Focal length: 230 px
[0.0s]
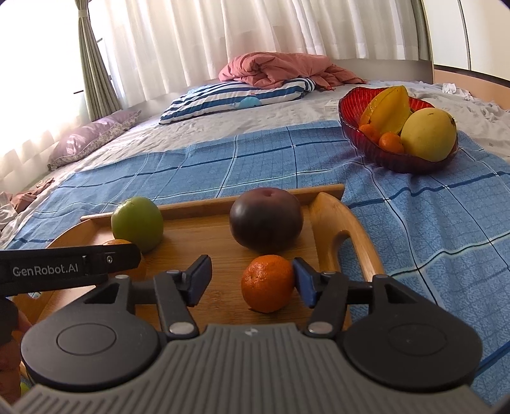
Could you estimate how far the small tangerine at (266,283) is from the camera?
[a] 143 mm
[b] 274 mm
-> a
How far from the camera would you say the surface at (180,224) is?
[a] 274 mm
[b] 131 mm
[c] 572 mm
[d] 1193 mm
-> a
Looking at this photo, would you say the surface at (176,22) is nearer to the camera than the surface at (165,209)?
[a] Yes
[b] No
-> b
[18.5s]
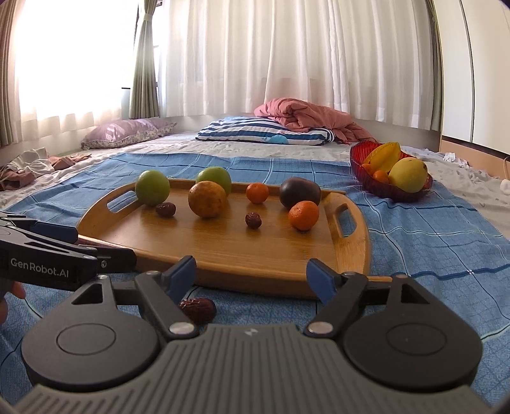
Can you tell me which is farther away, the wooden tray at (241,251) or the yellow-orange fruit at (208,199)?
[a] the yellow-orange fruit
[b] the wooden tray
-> a
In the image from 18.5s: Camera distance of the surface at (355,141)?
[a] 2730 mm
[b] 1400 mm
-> b
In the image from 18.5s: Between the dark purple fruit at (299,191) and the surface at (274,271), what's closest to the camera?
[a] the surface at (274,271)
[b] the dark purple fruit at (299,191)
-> a
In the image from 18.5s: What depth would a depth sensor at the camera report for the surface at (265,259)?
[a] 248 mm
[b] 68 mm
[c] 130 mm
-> a
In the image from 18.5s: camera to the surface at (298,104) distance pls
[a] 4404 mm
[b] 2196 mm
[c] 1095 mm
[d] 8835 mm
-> c
